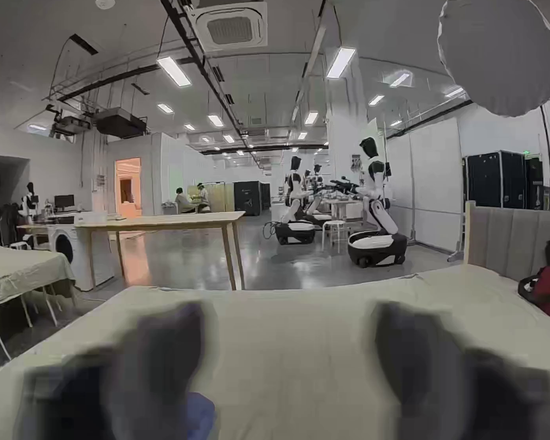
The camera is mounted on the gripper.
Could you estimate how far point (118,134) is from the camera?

5.65m

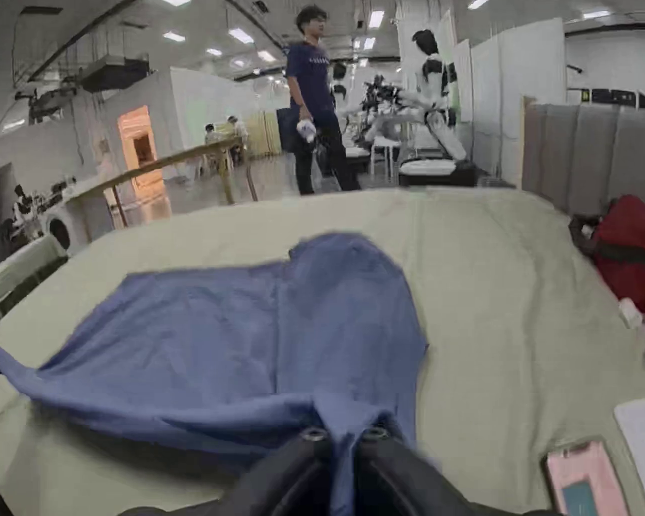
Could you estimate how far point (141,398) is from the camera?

0.28m

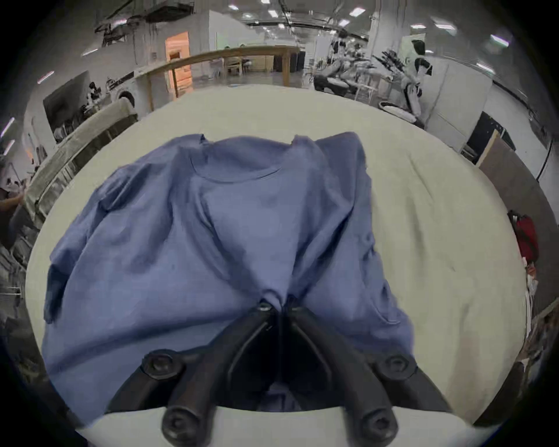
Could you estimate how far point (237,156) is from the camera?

0.20m

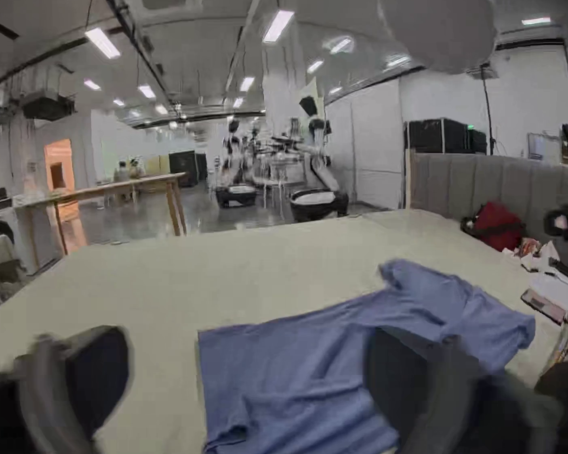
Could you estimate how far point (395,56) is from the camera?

6.34m

